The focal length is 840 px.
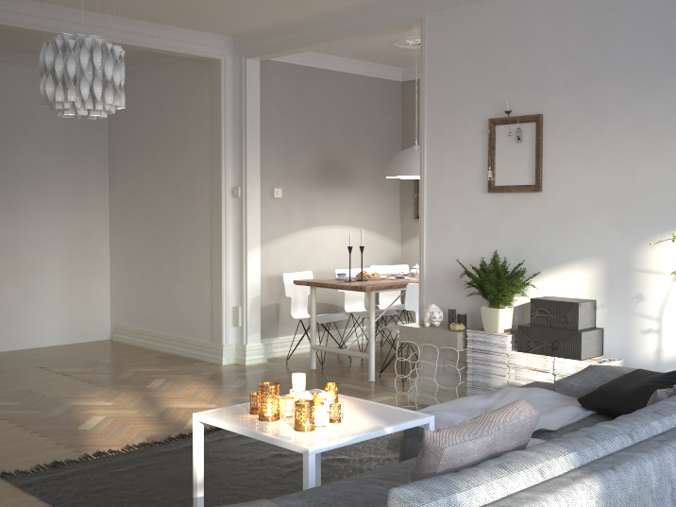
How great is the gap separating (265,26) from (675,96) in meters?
3.42

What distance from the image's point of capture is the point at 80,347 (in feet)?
26.8

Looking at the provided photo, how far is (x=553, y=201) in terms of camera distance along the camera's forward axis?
498 cm

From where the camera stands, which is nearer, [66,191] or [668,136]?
[668,136]

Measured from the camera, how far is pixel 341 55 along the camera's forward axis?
7.85m

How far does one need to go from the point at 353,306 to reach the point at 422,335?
254 centimetres

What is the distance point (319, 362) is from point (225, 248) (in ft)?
4.22

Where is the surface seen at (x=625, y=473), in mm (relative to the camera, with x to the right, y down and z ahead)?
(718, 549, 2071)

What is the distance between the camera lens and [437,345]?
528 cm

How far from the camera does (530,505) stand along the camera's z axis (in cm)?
181

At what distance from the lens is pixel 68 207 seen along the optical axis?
8.35 metres

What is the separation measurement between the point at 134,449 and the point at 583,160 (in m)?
3.03

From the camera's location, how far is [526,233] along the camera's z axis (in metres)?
5.13

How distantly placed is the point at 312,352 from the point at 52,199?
10.3 ft

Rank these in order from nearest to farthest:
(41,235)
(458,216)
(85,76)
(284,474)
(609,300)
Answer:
1. (85,76)
2. (284,474)
3. (609,300)
4. (458,216)
5. (41,235)

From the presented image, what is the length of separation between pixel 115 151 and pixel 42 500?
17.0 ft

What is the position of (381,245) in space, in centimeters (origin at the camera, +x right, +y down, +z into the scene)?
(45, -8, 857)

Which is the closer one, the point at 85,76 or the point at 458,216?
the point at 85,76

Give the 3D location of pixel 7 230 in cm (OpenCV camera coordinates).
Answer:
(-310, -21, 795)

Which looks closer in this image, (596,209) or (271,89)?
(596,209)

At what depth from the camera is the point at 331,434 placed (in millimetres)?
3089

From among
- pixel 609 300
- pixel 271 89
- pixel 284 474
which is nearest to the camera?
pixel 284 474

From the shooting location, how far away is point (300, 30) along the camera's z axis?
21.4 ft
